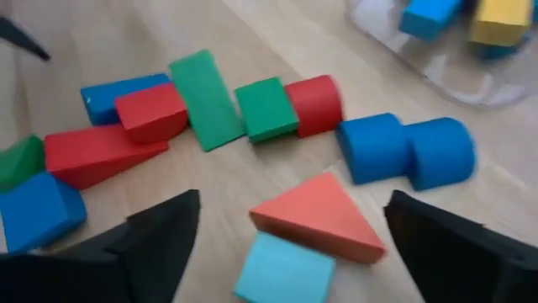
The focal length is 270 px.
Q: quick check: the orange wedge block at (324,214) left or right of the tool tip
A: Measured against the claw, the orange wedge block at (324,214) lies right.
Q: Report the horizontal and vertical correction that brings the gripper in line with the cyan block at (282,269). Answer in metres. Round it.
A: The sideways and vertical offset from the gripper's axis to the cyan block at (282,269) is 0.01 m to the left and 0.03 m down.
Q: Along the viewing direction, how far away is the orange wedge block at (324,214) (metres)? Round it.
A: Relative to the camera, the orange wedge block at (324,214) sits at a depth of 0.12 m.
Q: What's the range from the camera to the cyan block at (282,269) (metres)? Round it.
A: As far as I can tell, the cyan block at (282,269) is 0.12 m from the camera.
